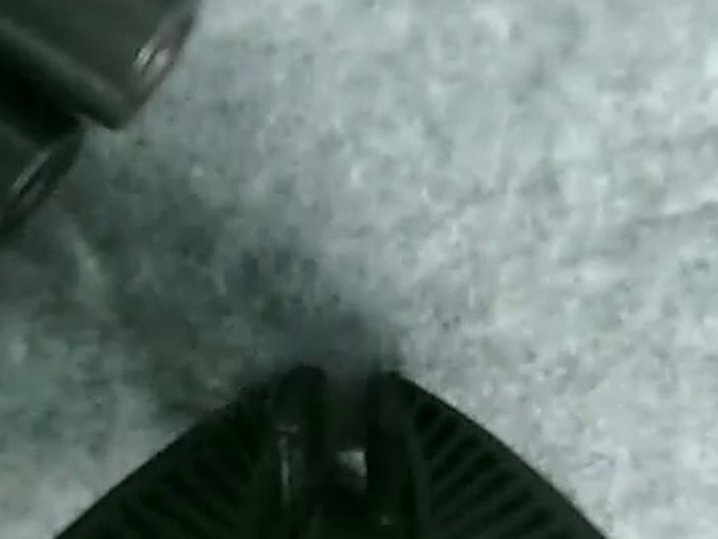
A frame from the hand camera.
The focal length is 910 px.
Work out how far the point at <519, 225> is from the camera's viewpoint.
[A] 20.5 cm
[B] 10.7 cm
B
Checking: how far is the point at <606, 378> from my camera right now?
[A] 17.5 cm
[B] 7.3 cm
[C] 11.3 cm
C
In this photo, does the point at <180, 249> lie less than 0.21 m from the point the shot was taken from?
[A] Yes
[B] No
A
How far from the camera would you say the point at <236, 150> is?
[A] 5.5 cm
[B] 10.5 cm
B
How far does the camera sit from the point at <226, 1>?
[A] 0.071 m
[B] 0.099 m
B
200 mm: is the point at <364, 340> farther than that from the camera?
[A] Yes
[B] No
B
